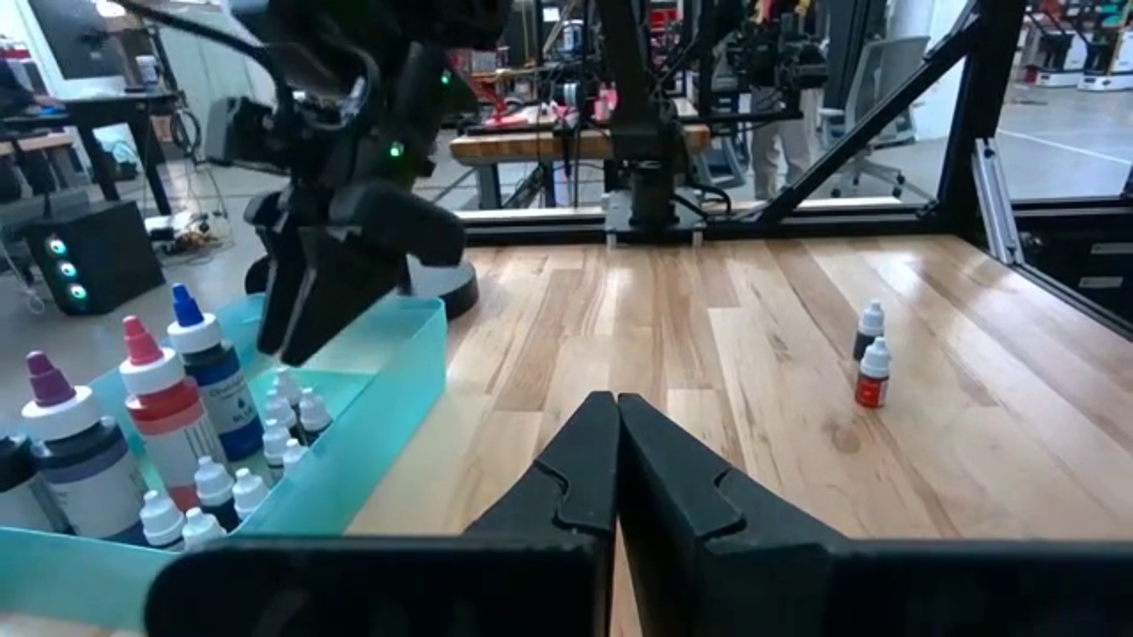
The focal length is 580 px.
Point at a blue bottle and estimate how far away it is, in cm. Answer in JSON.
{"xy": [199, 342], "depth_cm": 35.5}
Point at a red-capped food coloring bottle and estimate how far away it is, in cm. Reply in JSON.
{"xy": [163, 400], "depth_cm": 31.5}
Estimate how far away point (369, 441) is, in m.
0.353
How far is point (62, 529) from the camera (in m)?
0.295
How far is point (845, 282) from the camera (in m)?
0.589
